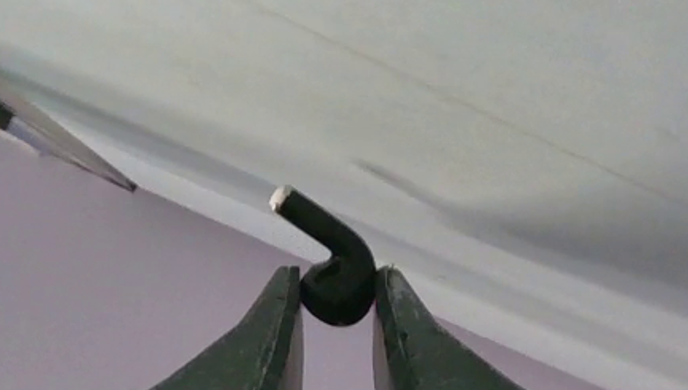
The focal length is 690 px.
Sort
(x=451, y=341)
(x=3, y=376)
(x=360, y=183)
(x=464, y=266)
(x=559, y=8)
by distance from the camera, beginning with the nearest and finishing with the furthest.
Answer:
(x=559, y=8), (x=451, y=341), (x=360, y=183), (x=464, y=266), (x=3, y=376)

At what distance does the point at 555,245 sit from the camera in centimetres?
14.2

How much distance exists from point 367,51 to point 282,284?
0.189 feet

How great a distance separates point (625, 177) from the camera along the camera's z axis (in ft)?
0.291

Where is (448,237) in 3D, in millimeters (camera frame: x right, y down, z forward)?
(28, 12, 187)

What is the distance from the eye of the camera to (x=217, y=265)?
0.564 m

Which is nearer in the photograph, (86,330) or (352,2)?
(352,2)

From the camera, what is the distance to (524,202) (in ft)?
0.394

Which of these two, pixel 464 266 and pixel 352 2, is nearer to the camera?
pixel 352 2

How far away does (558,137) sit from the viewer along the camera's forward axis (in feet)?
0.280

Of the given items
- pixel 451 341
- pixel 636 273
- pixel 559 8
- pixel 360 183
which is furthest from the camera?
pixel 360 183

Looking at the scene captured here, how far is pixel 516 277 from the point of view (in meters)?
0.200

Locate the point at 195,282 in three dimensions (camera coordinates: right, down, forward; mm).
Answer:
(-122, 72, 561)

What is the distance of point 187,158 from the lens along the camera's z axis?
0.833ft

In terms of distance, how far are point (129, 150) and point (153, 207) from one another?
10.49 inches

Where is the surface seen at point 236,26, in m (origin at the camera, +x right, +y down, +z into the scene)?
(-0.015, -0.024, 0.096)

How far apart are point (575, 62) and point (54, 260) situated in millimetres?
556

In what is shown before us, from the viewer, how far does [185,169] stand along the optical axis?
0.293 meters

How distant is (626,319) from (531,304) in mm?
55

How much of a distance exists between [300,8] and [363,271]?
69mm

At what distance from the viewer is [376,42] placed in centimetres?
8.1

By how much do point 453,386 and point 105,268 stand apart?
1.703 feet

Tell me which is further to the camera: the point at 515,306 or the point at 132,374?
the point at 132,374
